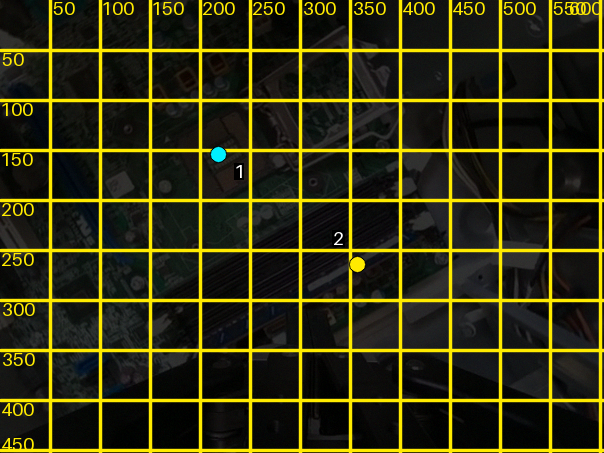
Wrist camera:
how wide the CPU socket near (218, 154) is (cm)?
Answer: 4.0
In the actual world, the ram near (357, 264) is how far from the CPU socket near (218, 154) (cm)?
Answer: 9.5
